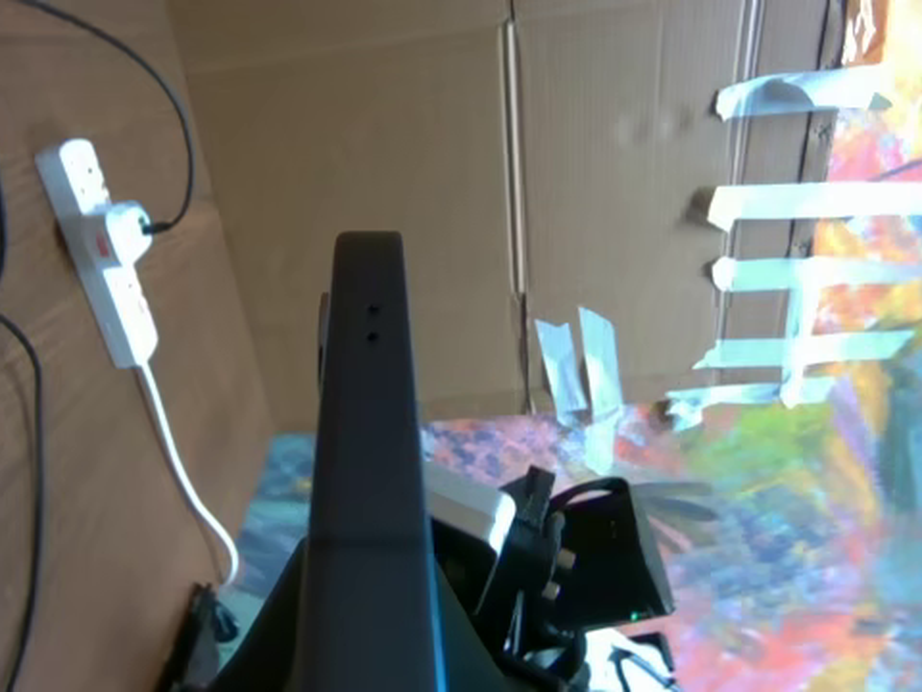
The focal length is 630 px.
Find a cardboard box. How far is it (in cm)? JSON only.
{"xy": [490, 125], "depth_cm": 87.8}
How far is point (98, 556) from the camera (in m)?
0.53
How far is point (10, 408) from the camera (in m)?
0.45
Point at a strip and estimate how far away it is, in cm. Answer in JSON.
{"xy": [861, 345], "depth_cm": 99.8}
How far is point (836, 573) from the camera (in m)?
1.20
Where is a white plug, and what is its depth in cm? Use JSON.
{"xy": [100, 223], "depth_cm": 51.8}
